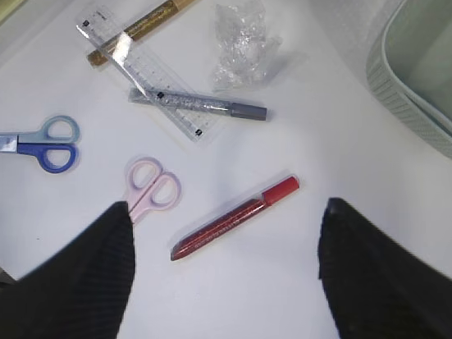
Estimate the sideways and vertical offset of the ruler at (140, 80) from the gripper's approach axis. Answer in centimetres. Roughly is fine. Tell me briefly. It's 7 centimetres left and 5 centimetres down.
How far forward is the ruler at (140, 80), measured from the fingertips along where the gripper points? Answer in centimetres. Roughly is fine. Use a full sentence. The ruler at (140, 80) lies ahead of the gripper tips, along the gripper axis, by 27 centimetres.
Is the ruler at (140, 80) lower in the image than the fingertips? No.
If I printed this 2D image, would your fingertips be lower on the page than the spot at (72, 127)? Yes.
